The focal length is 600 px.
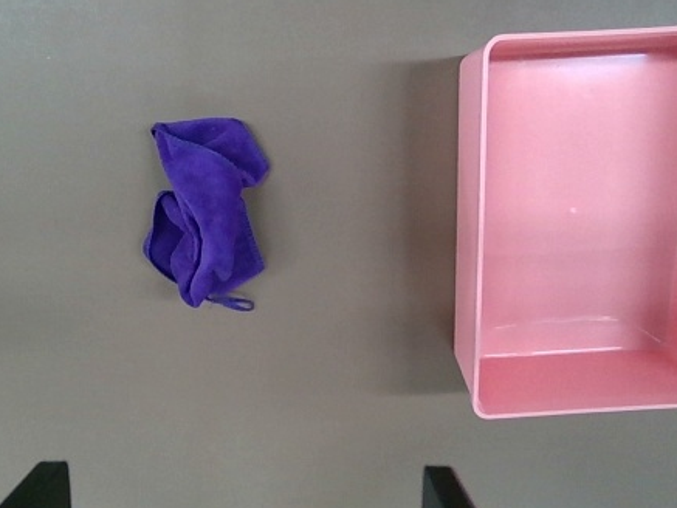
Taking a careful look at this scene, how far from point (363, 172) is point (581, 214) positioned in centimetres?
21.8

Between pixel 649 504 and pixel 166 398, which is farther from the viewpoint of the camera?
pixel 649 504

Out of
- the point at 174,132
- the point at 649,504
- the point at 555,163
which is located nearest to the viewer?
the point at 174,132

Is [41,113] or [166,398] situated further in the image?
[166,398]

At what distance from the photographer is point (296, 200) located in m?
0.575

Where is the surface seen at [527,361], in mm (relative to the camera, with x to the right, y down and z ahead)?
(190, 109, 622)

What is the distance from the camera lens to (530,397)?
21.90 inches

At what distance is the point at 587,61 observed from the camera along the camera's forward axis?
561mm

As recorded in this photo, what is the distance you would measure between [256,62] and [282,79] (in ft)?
0.092

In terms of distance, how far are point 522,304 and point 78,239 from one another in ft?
1.467

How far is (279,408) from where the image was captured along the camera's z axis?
63.3cm

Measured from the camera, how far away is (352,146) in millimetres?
565

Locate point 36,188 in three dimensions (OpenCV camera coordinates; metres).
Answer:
(-0.288, -0.063, 0.550)

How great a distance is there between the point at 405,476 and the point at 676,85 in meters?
0.475

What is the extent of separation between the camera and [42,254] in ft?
1.862

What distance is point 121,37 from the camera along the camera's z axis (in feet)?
1.711

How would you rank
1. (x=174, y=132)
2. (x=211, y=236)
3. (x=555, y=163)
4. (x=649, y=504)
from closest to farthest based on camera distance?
(x=211, y=236), (x=174, y=132), (x=555, y=163), (x=649, y=504)

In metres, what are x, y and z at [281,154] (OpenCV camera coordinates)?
(-0.055, -0.094, 0.561)

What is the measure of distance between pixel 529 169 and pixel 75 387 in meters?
0.508

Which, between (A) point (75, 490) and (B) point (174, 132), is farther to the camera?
(A) point (75, 490)

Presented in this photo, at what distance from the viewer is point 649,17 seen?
556 mm

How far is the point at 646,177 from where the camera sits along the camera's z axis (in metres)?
0.596

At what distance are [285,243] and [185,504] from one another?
0.322 m
